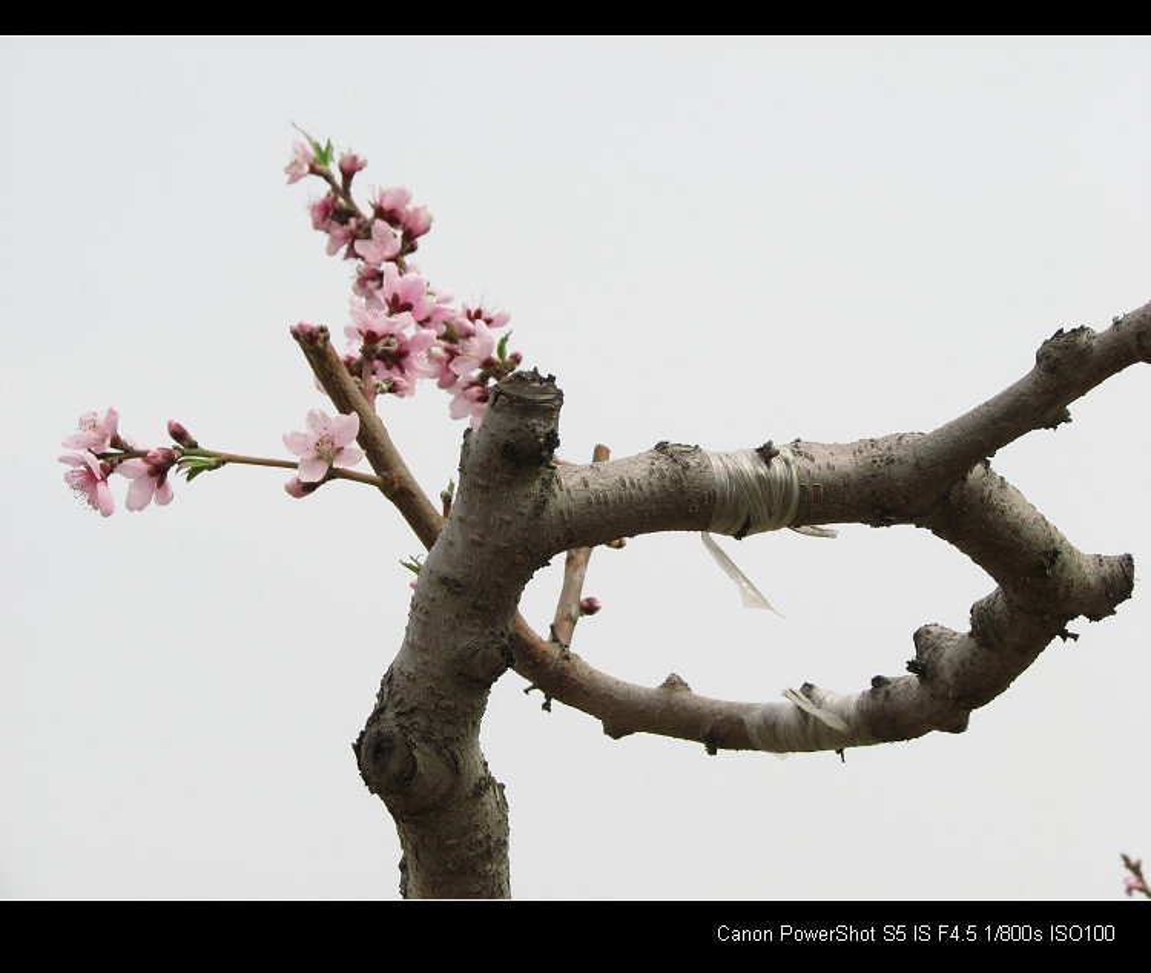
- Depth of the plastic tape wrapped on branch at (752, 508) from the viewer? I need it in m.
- That's 0.626 m.
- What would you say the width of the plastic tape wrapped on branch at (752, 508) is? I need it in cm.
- It's about 4.8 cm across.
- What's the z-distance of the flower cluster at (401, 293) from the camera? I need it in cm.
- Close to 72.1 cm.
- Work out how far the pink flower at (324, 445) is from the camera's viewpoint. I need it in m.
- 0.640 m, roughly.
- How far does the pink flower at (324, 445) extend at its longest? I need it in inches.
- Approximately 1.6 in.
